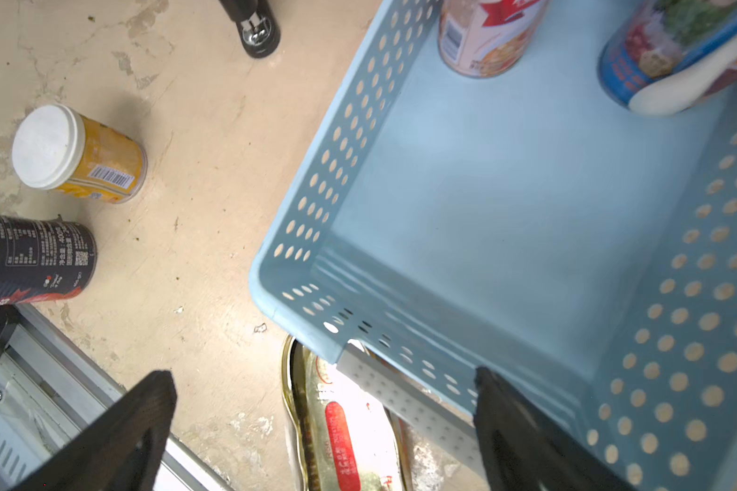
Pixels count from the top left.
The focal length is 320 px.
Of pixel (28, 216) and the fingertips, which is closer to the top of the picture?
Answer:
pixel (28, 216)
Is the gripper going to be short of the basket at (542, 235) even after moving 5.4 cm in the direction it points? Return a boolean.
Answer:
true
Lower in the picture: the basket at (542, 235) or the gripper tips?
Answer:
the gripper tips
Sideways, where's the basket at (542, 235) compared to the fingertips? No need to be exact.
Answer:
0.15 m right
